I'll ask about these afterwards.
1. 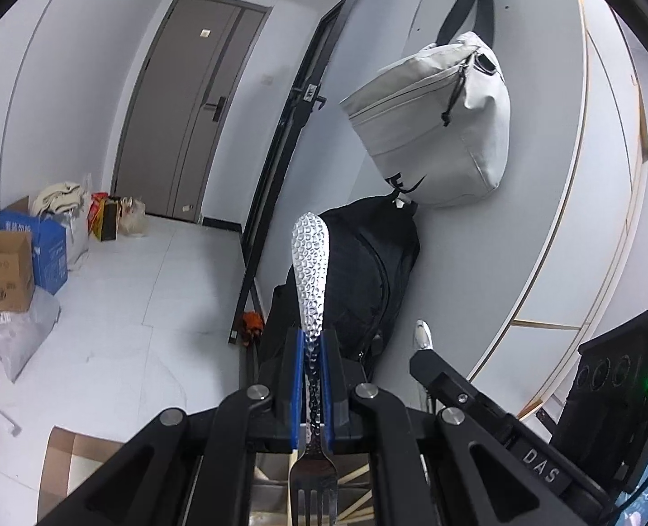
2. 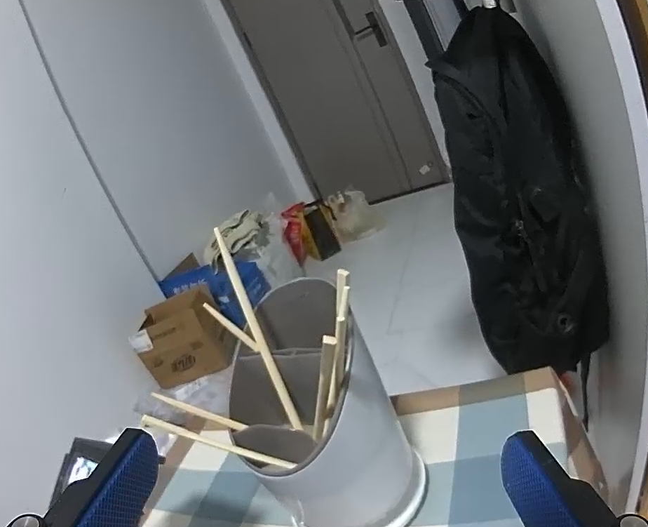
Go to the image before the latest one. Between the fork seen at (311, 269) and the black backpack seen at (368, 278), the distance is 26.6 cm.
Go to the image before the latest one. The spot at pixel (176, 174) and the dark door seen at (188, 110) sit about 54.6 cm from each other.
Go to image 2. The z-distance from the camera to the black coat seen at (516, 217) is 40.3 cm.
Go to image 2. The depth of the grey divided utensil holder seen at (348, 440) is 24.1 cm.
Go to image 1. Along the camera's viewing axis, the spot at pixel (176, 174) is 199.5 cm out.
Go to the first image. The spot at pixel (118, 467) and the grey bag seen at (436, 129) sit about 38.3 cm from each other.
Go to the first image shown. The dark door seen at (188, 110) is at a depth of 179.5 cm.
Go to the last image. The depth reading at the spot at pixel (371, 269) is 180.4 cm.
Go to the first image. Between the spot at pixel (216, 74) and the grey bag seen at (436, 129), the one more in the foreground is the grey bag seen at (436, 129).
